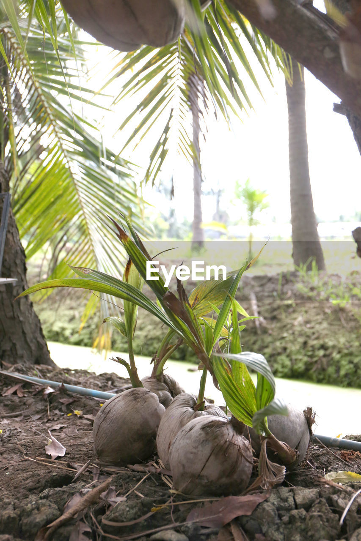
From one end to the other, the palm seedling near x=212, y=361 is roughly 2.8 feet.
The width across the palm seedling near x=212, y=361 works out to 1.7 feet.
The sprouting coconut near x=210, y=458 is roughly 0.7 feet across.
